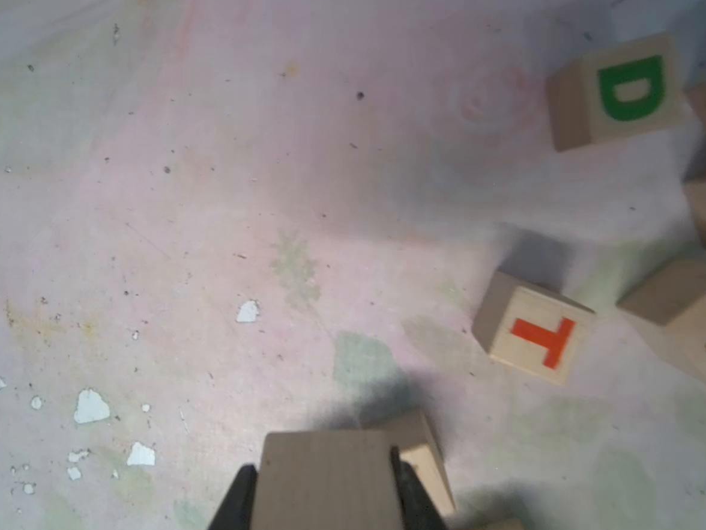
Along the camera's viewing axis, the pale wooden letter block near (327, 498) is 80 mm out.
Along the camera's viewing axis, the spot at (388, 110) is 177 mm out.
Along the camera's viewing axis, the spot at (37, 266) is 193 mm out.
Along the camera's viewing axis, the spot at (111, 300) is 194 mm out.
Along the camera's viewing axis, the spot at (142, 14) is 173 mm out.
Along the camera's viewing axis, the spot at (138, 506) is 210 mm out.
